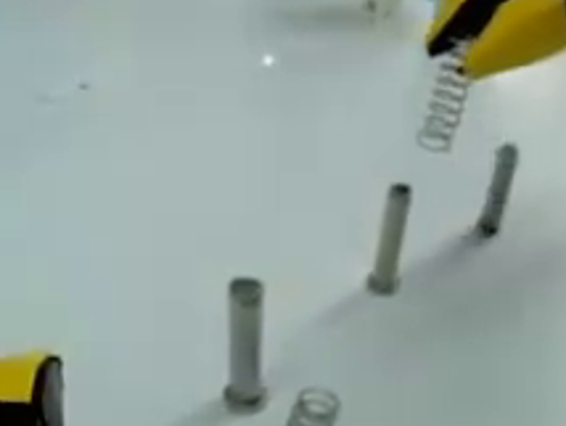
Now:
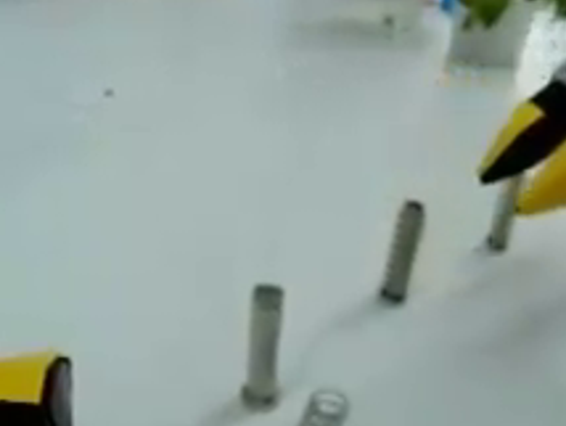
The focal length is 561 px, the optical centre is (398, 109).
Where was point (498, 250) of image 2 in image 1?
[490, 234]
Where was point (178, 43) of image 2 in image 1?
[157, 35]
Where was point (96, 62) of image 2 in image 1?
[74, 57]
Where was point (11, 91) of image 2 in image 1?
out of view
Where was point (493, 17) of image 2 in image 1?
out of view
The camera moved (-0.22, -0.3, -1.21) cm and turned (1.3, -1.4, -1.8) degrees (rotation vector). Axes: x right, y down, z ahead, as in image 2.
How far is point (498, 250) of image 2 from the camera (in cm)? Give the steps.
In image 1: (490, 234)
Lens distortion: small
With the camera's turn undone = (490, 234) rotated by (-1.3, 1.4, 1.8) degrees = (500, 251)
Parallax in x = 500 − 498 = 2 px, too small to triangulate
Estimated depth ≈ 36.1 cm
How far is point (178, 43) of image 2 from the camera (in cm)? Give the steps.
In image 1: (157, 35)
Lens distortion: too large to triangulate
Estimated depth ≈ 73.1 cm
